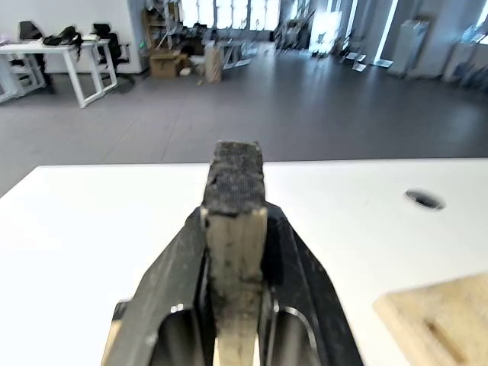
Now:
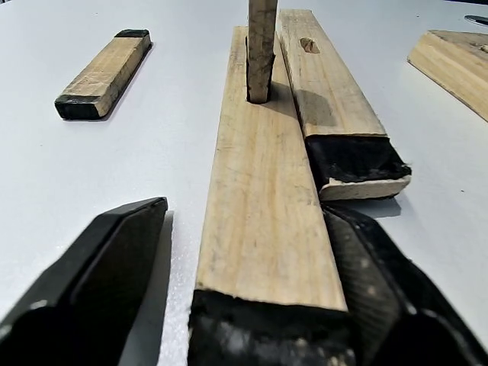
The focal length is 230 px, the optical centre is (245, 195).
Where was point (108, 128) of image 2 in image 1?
out of view
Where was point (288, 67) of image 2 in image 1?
out of view
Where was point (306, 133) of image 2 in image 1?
out of view
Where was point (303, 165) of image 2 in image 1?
out of view
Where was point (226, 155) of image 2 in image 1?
out of view
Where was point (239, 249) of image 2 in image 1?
out of view
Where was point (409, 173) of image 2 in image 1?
out of view
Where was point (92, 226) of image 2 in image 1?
on the gripper
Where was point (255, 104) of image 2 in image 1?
out of view
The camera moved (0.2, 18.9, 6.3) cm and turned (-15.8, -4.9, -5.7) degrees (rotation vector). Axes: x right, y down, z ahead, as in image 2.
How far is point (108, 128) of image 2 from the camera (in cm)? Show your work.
Same point in image 1: out of view, so can't triangulate
Depth ≈ 14.3 cm
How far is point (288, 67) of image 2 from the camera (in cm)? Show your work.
Same point in image 1: out of view, so can't triangulate
Depth ≈ 14.0 cm
